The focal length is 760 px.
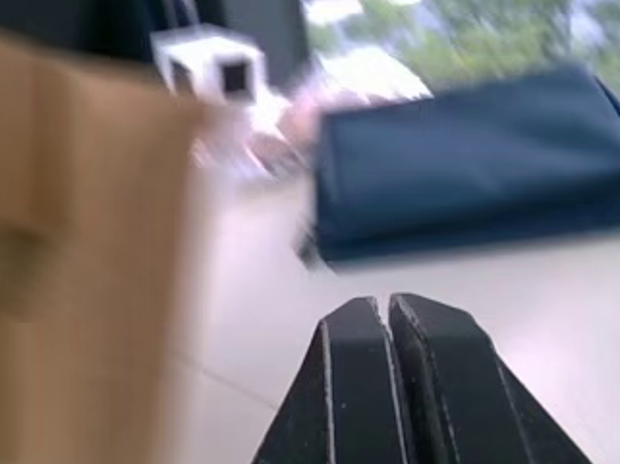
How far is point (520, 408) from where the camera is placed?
0.07 m

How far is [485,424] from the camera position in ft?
0.22

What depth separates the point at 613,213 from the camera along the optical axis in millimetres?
500

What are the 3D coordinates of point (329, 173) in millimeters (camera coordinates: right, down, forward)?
(14, -41, 546)

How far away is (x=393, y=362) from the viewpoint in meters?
0.08

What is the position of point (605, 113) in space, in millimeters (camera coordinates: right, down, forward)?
(216, -86, 551)

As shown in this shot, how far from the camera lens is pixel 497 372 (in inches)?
2.88

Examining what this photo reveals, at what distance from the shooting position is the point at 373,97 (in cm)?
66.5

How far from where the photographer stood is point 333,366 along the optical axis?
0.243 ft

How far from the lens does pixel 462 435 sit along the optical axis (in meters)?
0.07

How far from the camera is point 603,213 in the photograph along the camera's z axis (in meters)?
0.50

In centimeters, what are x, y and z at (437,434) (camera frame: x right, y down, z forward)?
(1.1, 1.8, 6.6)
